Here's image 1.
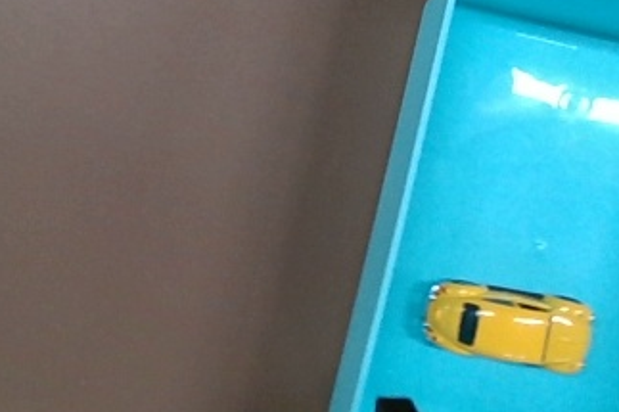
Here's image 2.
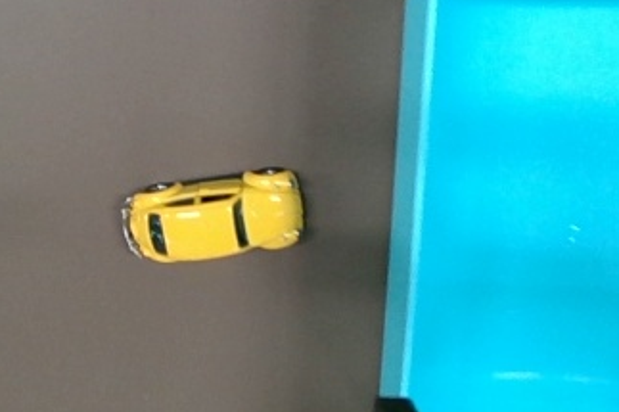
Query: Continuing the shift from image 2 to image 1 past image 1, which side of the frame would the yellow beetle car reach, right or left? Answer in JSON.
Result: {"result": "right"}
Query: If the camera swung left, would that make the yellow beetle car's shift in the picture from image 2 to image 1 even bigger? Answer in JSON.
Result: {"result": "yes"}
